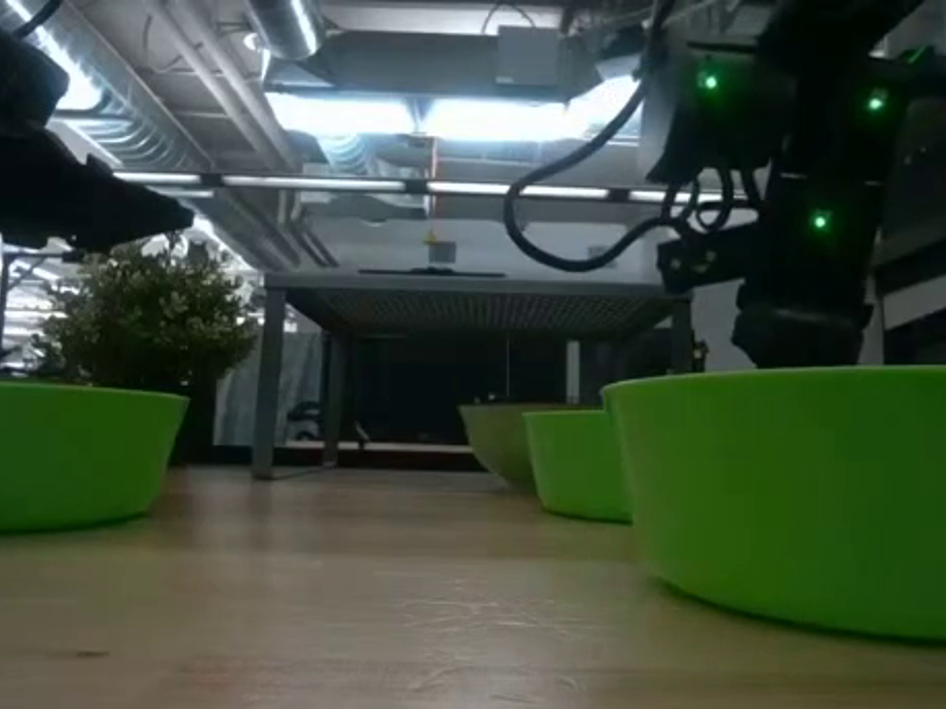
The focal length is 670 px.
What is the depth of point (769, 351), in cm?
31.1
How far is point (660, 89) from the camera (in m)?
0.340
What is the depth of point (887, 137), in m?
0.335
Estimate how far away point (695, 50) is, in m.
0.336
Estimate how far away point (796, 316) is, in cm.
30.3
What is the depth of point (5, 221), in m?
0.391
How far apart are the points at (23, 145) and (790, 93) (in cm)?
39.0
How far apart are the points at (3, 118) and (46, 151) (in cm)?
4.9
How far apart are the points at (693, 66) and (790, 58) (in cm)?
6.7
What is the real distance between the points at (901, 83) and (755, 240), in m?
0.097
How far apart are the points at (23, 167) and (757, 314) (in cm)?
37.7
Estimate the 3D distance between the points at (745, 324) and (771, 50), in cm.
14.6
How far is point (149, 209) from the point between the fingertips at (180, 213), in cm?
2.3
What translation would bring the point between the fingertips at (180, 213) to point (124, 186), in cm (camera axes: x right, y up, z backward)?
-1.9, 0.9, 2.7
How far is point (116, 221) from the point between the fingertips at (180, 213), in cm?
3.8
